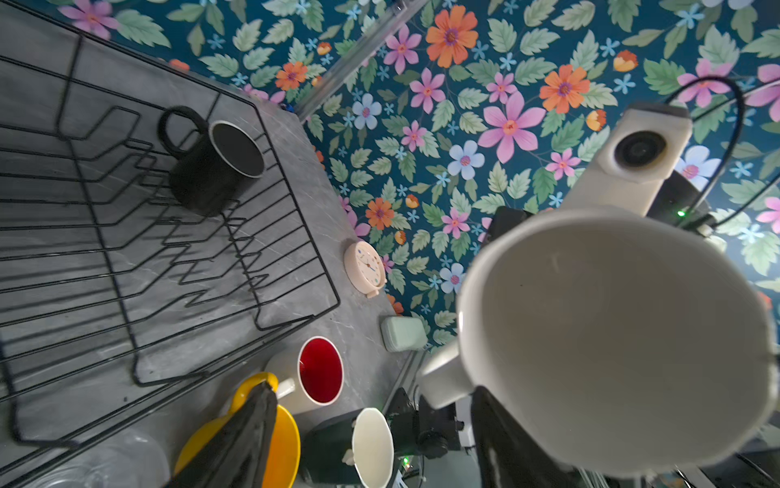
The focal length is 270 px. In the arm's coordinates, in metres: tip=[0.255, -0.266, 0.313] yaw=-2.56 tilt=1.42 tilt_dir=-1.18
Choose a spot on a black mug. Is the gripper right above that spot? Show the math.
Black mug: pixel (220, 166)
Spot straight below the gripper: below the picture
Gap right in the picture ≈ -0.079 m
Gap up in the picture ≈ 0.270 m
Picture right, in the arm's axes = (cos(yaw), sin(yaw)) = (cos(-2.56), sin(-2.56)) = (-0.836, -0.549)
Picture up, in the arm's axes = (-sin(yaw), cos(yaw)) = (0.549, -0.836)
Move = gap right * picture right + gap up * picture up = -0.079 * (-0.836, -0.549) + 0.270 * (0.549, -0.836) = (0.214, -0.182) m
Goal = tip + move = (0.255, -0.266) + (0.214, -0.182) = (0.469, -0.448) m
Length of the move = sqrt(0.214^2 + (-0.182)^2) = 0.281 m
Lined up (within 0.02 m)? 0.281 >= 0.02, so no
